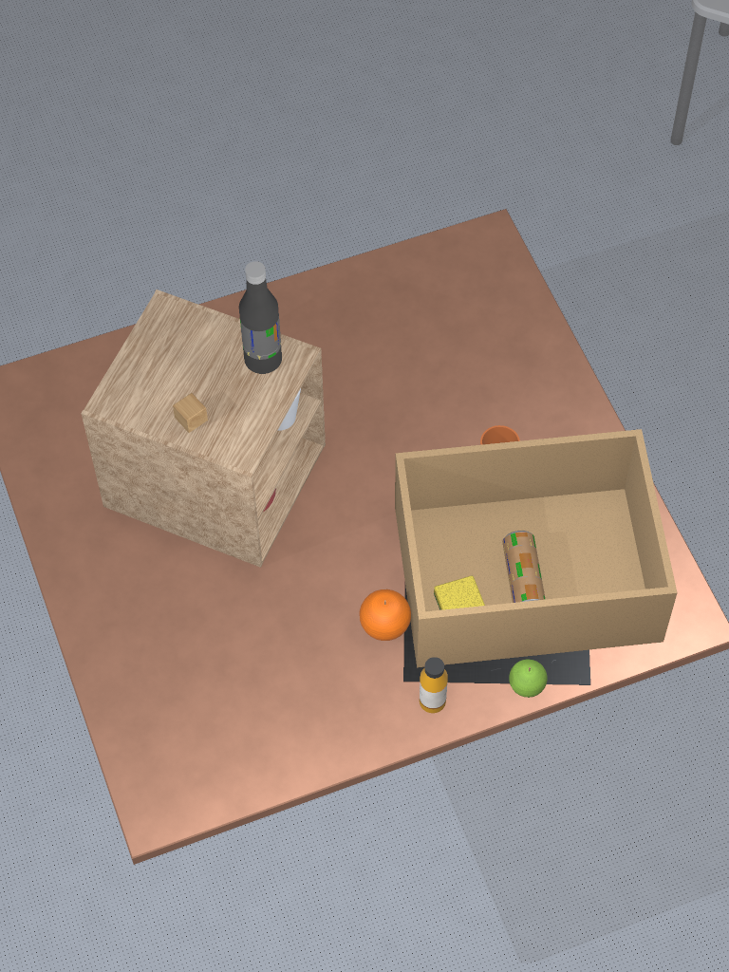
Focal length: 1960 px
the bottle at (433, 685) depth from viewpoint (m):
3.0
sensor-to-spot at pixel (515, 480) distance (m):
3.2
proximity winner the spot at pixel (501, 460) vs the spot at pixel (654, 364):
spot at pixel (501, 460)
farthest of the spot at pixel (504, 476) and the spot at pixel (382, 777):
spot at pixel (382, 777)
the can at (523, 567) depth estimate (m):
3.2
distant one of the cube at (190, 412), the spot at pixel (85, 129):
spot at pixel (85, 129)
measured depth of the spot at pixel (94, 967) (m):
3.7
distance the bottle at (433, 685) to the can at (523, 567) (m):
0.3
